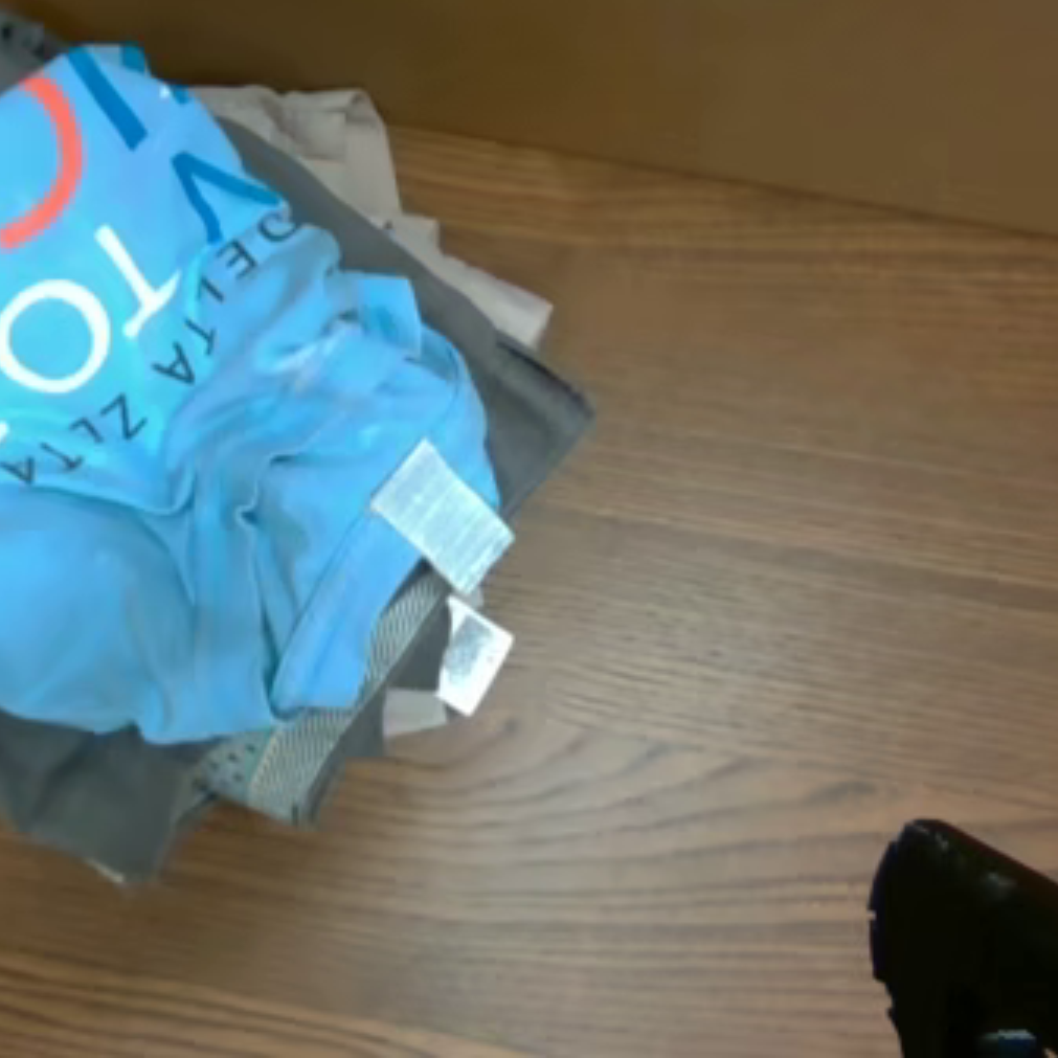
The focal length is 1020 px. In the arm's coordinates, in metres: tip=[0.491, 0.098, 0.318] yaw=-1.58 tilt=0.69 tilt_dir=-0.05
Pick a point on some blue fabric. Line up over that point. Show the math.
Blue fabric: at (98, 400)
Spot straight below the gripper: (363, 765)
Error right in the picture ≈ -0.089 m
Error up in the picture ≈ 0.116 m
Picture right, in the arm's axes = (cos(yaw), sin(yaw)) = (cos(-1.58), sin(-1.58)) = (-0.009, -1.000)
Picture up, in the arm's axes = (-sin(yaw), cos(yaw)) = (1.000, -0.009)
Move = error right × picture right + error up × picture up = -0.089 × (-0.009, -1.000) + 0.116 × (1.000, -0.009) = (0.117, 0.088) m
Goal = tip + move = (0.491, 0.098) + (0.117, 0.088) = (0.608, 0.186) m
Distance to move = √(0.117² + 0.088²) = 0.146 m
Lined up before moving (within 0.02 m)? 0.146 ≥ 0.02, so no
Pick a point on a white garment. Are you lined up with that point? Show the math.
White garment: at (321, 127)
Spot straight below the gripper: (363, 765)
Error right in the picture ≈ -0.023 m
Error up in the picture ≈ 0.271 m
Picture right, in the arm's axes = (cos(yaw), sin(yaw)) = (cos(-1.58), sin(-1.58)) = (-0.009, -1.000)
Picture up, in the arm's axes = (-sin(yaw), cos(yaw)) = (1.000, -0.009)
Move = error right × picture right + error up × picture up = -0.023 × (-0.009, -1.000) + 0.271 × (1.000, -0.009) = (0.271, 0.021) m
Goal = tip + move = (0.491, 0.098) + (0.271, 0.021) = (0.762, 0.119) m
Distance to move = √(0.271² + 0.021²) = 0.272 m
Lined up (within 0.02 m)? 0.272 ≥ 0.02, so no
